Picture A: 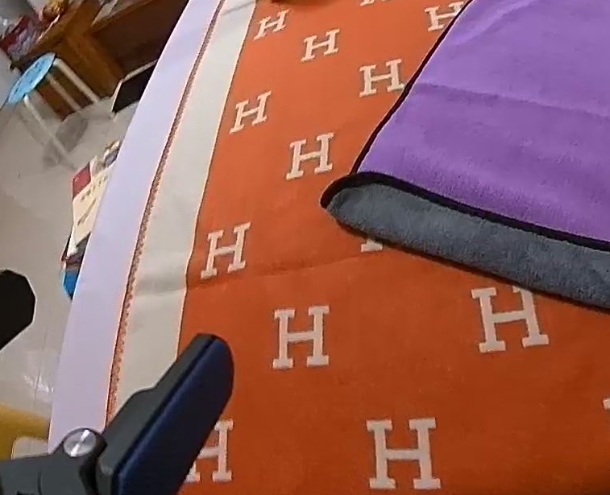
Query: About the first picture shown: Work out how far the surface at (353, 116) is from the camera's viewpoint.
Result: 460 mm.
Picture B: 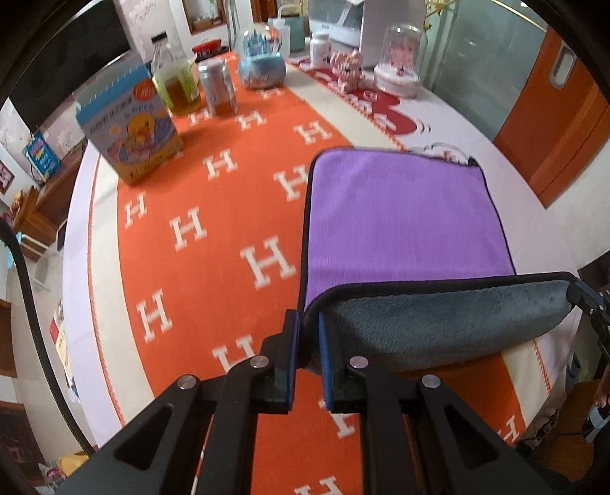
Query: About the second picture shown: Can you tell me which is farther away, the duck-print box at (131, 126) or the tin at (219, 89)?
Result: The tin.
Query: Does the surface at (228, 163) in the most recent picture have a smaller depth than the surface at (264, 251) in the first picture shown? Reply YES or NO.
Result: YES.
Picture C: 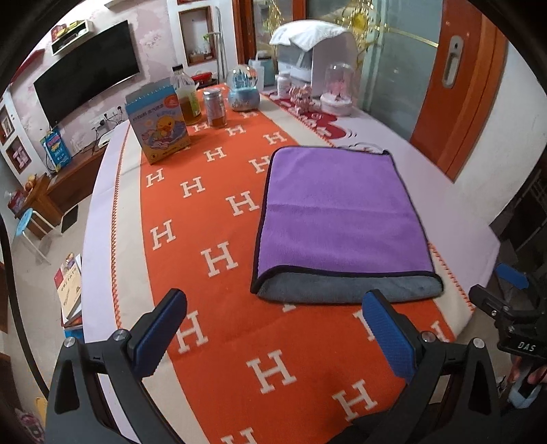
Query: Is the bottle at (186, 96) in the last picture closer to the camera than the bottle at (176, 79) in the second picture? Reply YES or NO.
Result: NO.
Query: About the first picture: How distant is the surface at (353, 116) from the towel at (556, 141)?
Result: 196 mm.
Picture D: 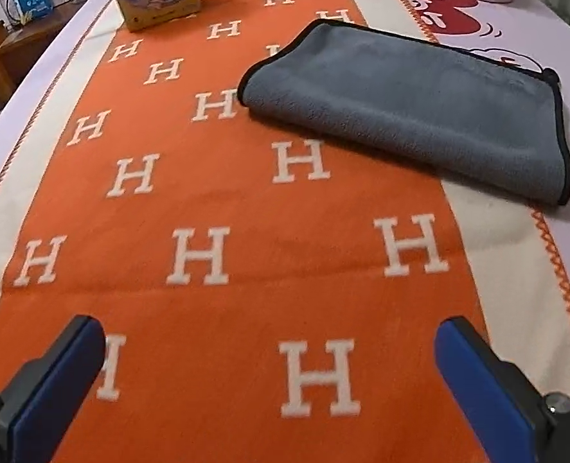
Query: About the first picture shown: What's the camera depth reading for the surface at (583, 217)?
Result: 300 mm.
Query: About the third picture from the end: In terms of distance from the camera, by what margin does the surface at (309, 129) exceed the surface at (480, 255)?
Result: 94 mm.
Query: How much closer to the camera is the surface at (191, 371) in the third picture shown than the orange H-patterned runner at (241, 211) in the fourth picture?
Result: 87 mm.
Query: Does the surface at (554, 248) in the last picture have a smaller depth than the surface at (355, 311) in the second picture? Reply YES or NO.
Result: NO.
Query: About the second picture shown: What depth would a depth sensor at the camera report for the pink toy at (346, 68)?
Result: 342 mm.
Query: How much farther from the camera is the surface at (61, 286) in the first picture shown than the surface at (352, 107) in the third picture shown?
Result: 1256 mm.
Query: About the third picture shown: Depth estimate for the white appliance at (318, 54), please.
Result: 486 mm.
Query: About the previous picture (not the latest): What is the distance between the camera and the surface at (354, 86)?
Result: 645 mm.
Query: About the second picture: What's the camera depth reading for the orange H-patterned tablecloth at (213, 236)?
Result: 263 mm.
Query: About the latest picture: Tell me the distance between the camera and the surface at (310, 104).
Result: 321 mm.
